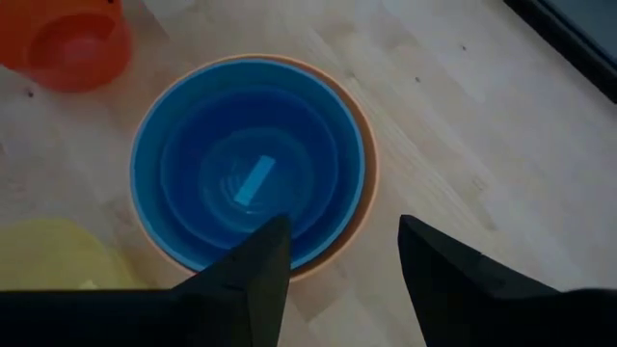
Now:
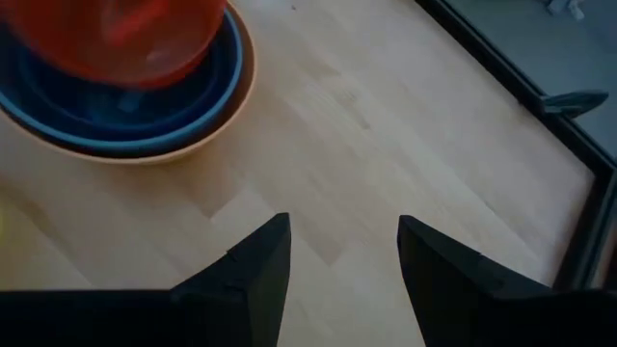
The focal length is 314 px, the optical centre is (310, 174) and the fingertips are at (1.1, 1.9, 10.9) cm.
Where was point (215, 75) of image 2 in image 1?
[333, 188]
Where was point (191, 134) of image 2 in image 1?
[315, 259]
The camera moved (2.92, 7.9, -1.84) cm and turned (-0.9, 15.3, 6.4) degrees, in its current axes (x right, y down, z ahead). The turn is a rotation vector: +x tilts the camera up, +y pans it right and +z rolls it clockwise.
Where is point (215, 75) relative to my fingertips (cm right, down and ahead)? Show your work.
Same point in image 1: (333, 188)
Lens distortion: small
Without the rotation = (333, 188) rotated by (0.9, -15.3, -6.4) degrees = (250, 185)
Shift in y = 185 - 75 = 110 px
Pixels from centre = 185 - 174 = 11 px
Depth = (focal length × move down - pixels from centre × move ahead) / shift = (314 × 7.9 - 11 × (-1.84)) / 110 = (2480.6 - (-20.24)) / 110 = 2500.84 / 110 = 22.7 cm
Right of the camera = (x - centre x) × depth / focal length = (215 - 310) × 22.7 / 314 = -6.9 cm
Down from the camera = (y - centre y) × depth / focal length = (75 - 174) × 22.7 / 314 = -7.2 cm
From the fingertips = (right, down, depth) - fingertips = (-6.9, -7.2, 22.7) - (1.1, 1.9, 10.9) = (-8.0, -9.1, 11.8) cm
Between the fingers? no
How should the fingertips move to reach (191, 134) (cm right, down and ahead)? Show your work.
Same point in image 1: (315, 259)
Lens distortion: small
Without the rotation = (315, 259) rotated by (0.9, -15.3, -6.4) degrees = (239, 260)
Shift in y = 260 - 134 = 126 px
Pixels from centre = 260 - 174 = 86 px
Depth = (focal length × move down - pixels from centre × move ahead) / shift = (314 × 7.9 - 86 × (-1.84)) / 126 = (2480.6 - (-158.24)) / 126 = 2638.84 / 126 = 20.9 cm
Right of the camera = (x - centre x) × depth / focal length = (191 - 310) × 20.9 / 314 = -7.9 cm
Down from the camera = (y - centre y) × depth / focal length = (134 - 174) × 20.9 / 314 = -2.7 cm
From the fingertips = (right, down, depth) - fingertips = (-7.9, -2.7, 20.9) - (1.1, 1.9, 10.9) = (-9.0, -4.6, 10.0) cm
Between the fingers? no
